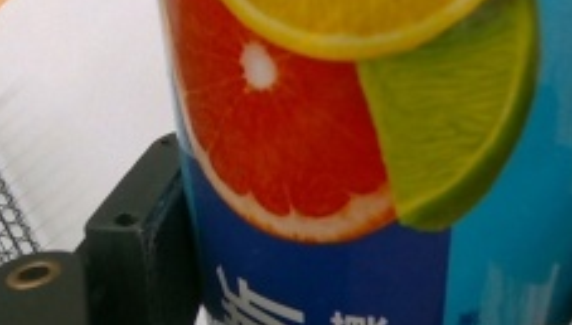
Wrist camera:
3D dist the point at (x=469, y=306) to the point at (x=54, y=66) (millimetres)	358
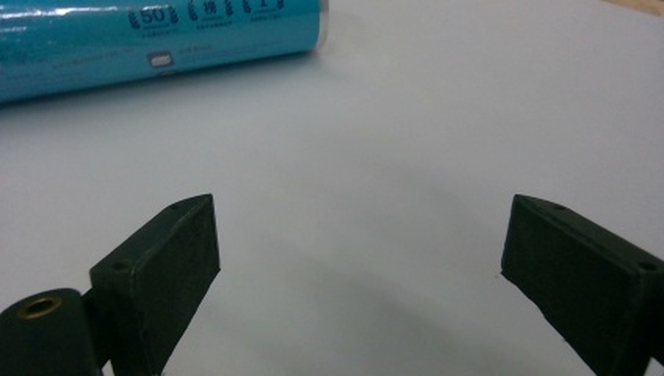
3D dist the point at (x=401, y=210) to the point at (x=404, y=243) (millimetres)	17
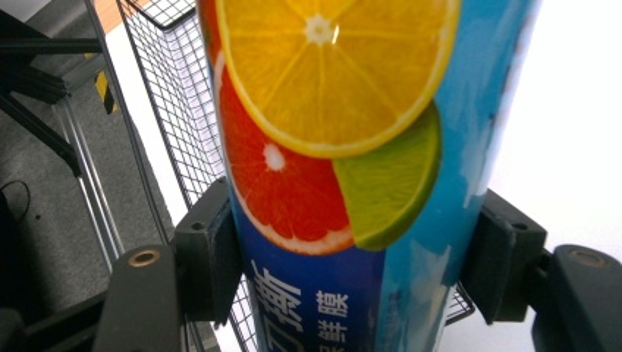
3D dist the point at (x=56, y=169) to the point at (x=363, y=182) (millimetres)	1582
